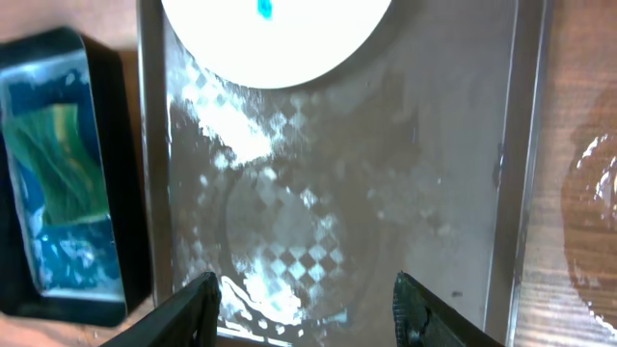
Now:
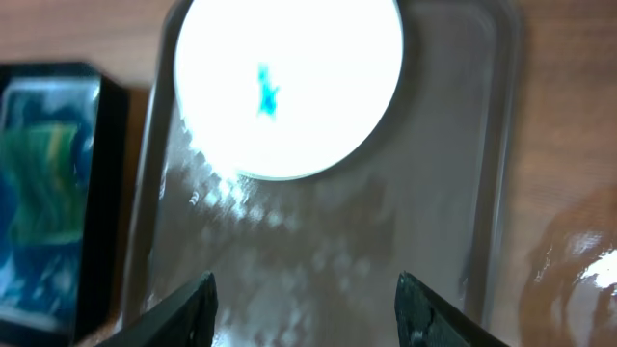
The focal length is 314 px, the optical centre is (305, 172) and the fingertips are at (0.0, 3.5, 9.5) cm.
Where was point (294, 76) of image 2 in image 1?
out of view
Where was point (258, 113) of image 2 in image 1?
[255, 15]
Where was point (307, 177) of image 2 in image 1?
[314, 80]
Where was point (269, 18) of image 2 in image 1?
out of view
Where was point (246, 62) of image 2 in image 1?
out of view
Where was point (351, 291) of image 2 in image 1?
[377, 198]
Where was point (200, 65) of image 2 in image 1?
out of view
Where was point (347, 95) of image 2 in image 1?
out of view
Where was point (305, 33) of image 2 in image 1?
out of view
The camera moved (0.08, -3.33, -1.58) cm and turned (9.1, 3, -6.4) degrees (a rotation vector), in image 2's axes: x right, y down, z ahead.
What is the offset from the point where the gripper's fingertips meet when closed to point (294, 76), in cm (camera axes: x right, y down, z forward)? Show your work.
In image 1: out of view, so can't triangulate
Depth ≈ 26.2 cm
Right of the camera = (x - centre x) * depth / focal length = (294 - 305) * 26.2 / 314 = -0.9 cm
Down from the camera = (y - centre y) * depth / focal length = (76 - 172) * 26.2 / 314 = -8.0 cm
Offset = (right, down, depth) - fingertips = (-0.9, -8.0, 26.2) - (0.0, 3.5, 9.5) = (-0.9, -11.5, 16.7) cm
Between the fingers? no
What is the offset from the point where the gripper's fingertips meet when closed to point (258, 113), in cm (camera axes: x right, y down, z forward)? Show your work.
In image 1: (255, 15)
Lens distortion: small
Corrected for the turn = (255, 15) rotated by (-9.1, -3, 6.4) degrees = (256, 67)
Shift in y = 67 - 113 = -46 px
Pixels from centre = 67 - 172 = -105 px
Depth = (focal length * move down - pixels from centre * move ahead) / shift = (314 * (-3.33) - (-105) * (-1.58)) / (-46) = (-1045.62 - 165.9) / (-46) = -1211.52 / (-46) = 26.3 cm
Right of the camera = (x - centre x) * depth / focal length = (258 - 305) * 26.3 / 314 = -3.9 cm
Down from the camera = (y - centre y) * depth / focal length = (113 - 172) * 26.3 / 314 = -4.9 cm
Offset = (right, down, depth) - fingertips = (-3.9, -4.9, 26.3) - (0.0, 3.5, 9.5) = (-3.9, -8.4, 16.8) cm
Between the fingers? no
